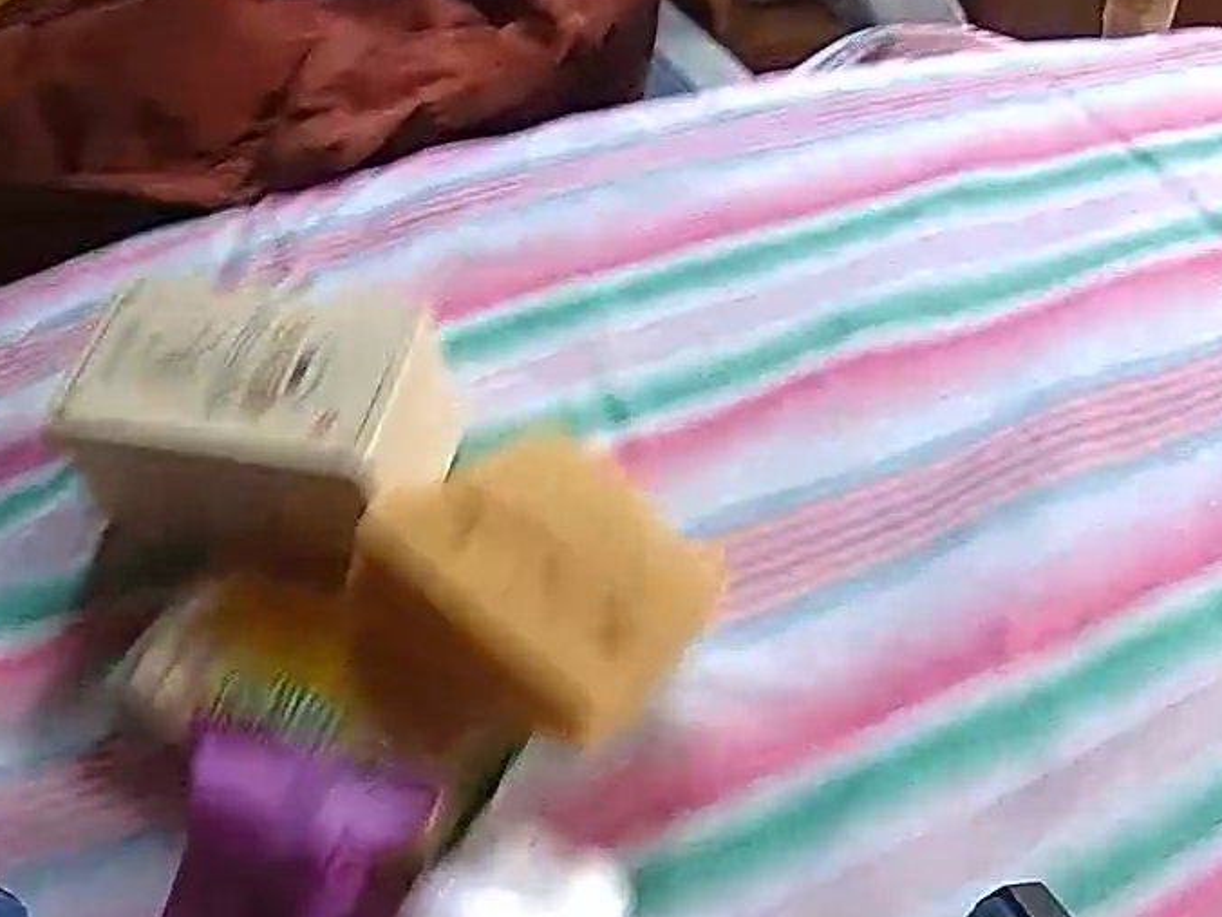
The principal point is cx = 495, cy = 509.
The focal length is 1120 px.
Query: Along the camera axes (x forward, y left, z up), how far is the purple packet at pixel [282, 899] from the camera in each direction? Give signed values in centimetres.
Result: (21.3, 4.2, -6.7)
